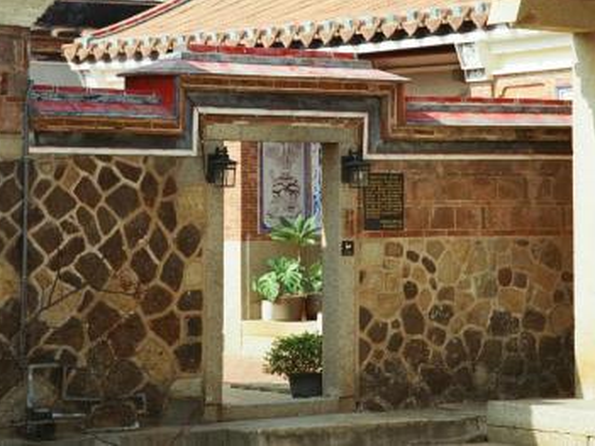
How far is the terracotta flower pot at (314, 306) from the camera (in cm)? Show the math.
Edge pixels: (313, 293), (313, 320)
True size ≈ 31.4 cm
Size in the image = 320 - 293 = 27 px
Focal length ≈ 1950 px
Depth = focal length · true size / size in the image = 1950 · 31.4 / 27 = 2267.8 cm
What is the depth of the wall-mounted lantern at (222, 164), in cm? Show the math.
Edge pixels: (221, 146), (221, 187)
True size ≈ 30.9 cm
Size in the image = 187 - 146 = 41 px
Depth = focal length · true size / size in the image = 1950 · 30.9 / 41 = 1469.6 cm
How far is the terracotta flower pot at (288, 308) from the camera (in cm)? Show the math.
Edge pixels: (272, 308), (303, 308)
True size ≈ 35.5 cm
Size in the image = 303 - 272 = 31 px
Depth = focal length · true size / size in the image = 1950 · 35.5 / 31 = 2233.1 cm
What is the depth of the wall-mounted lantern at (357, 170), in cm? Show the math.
Edge pixels: (355, 149), (355, 187)
True size ≈ 29.9 cm
Size in the image = 187 - 149 = 38 px
Depth = focal length · true size / size in the image = 1950 · 29.9 / 38 = 1534.3 cm
